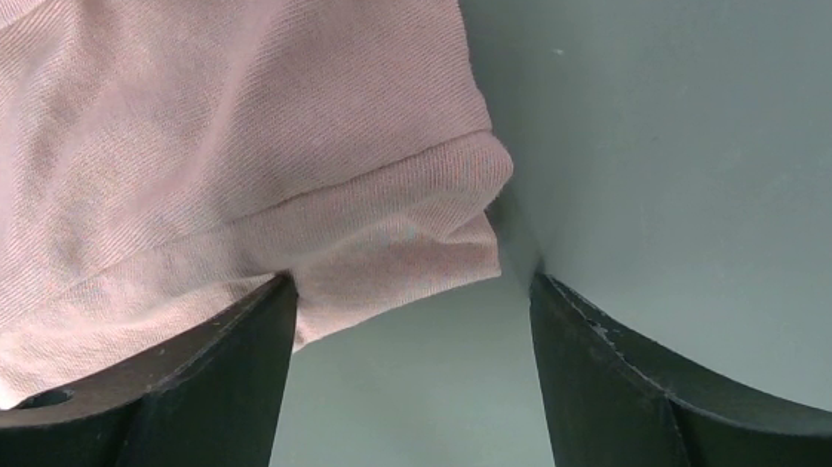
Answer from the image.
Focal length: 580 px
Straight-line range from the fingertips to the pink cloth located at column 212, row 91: 69mm.
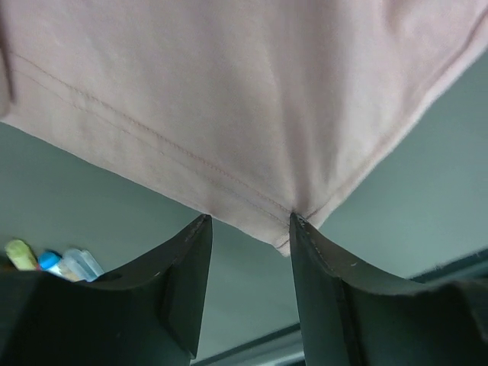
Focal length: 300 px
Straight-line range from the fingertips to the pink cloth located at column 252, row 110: 57mm.
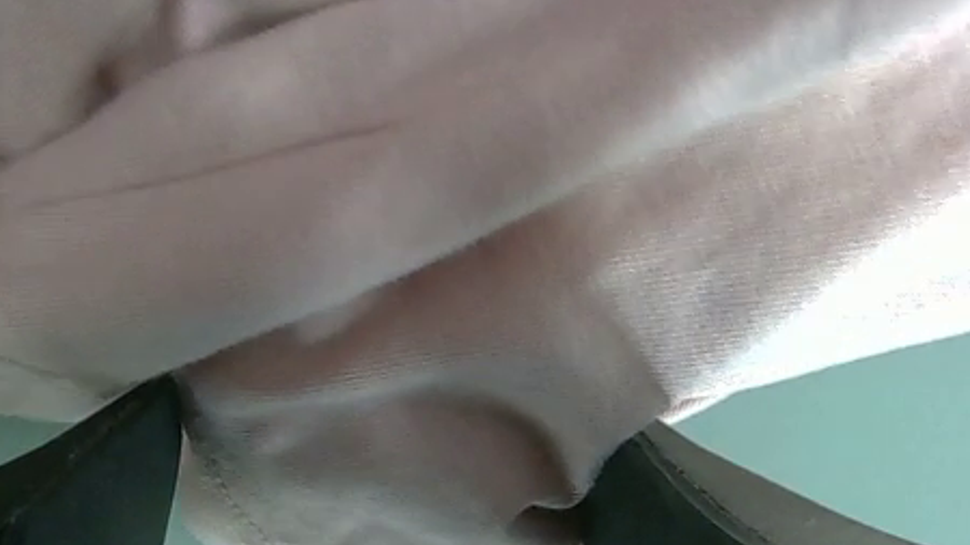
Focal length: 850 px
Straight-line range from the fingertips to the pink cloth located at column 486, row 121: 70mm.
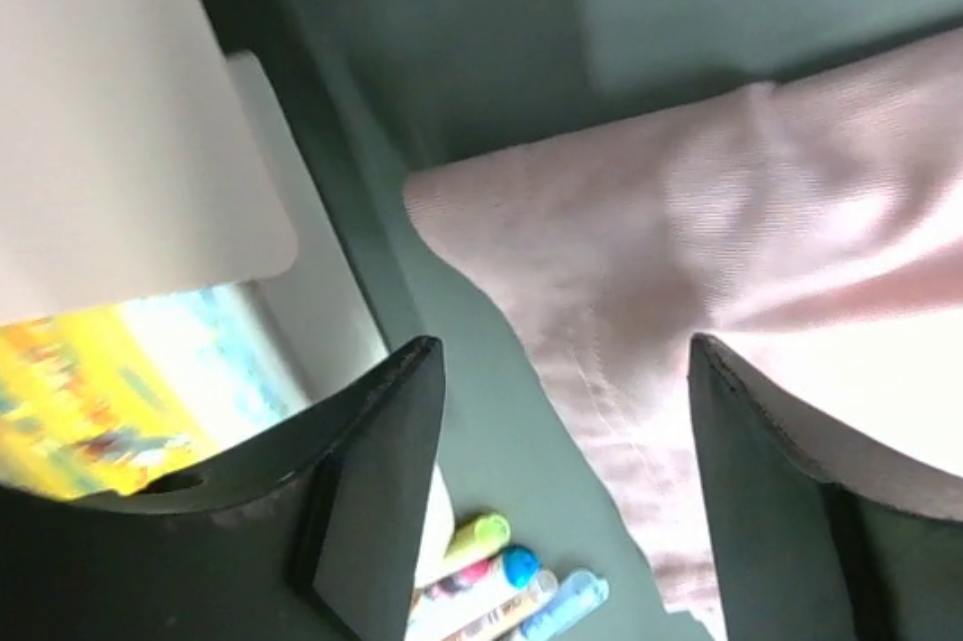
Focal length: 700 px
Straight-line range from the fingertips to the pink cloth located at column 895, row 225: 70mm.
